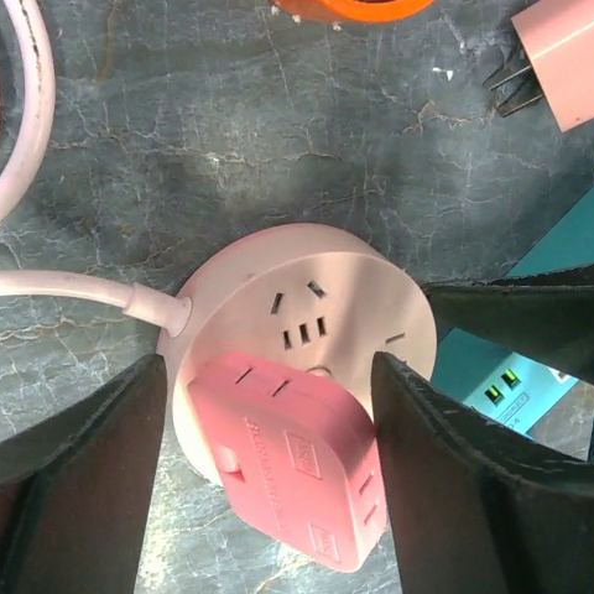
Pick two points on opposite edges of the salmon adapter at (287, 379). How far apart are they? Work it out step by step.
Actual span ≈ 9.8 cm
Edges: (245, 520), (333, 229)
Span in pixels = √((333 − 245)² + (520 − 229)²) = 304 px
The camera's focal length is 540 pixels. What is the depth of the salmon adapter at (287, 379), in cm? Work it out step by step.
Distance = focal length × actual span / span in pixels = 540 × 9.8 / 304 = 17.4 cm
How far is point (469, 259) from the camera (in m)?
0.23
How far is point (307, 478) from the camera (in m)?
0.14
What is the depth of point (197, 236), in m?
0.18
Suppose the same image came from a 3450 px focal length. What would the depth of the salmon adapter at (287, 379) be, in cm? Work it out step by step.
Distance = focal length × actual span / span in pixels = 3450 × 9.8 / 304 = 111.2 cm
